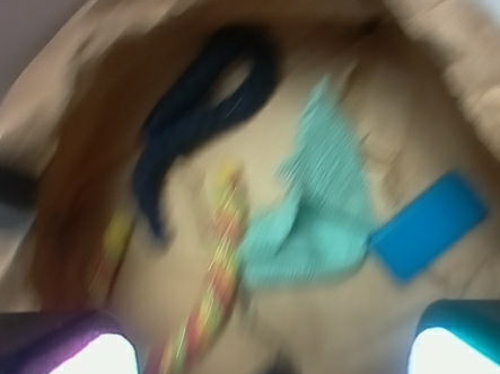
Q1. Determine the length of the blue block. (Unit: centimetres)
A1. Looks like 6.2 centimeters.

Q2. What is the depth value of the blue block (centimetres)?
A2. Maybe 19.6 centimeters.

Q3. the blue block, width
(Unit: centimetres)
A3. It measures about 3.1 centimeters.

Q4. Find the depth of the teal cloth. (Unit: centimetres)
A4. Around 19.8 centimeters.

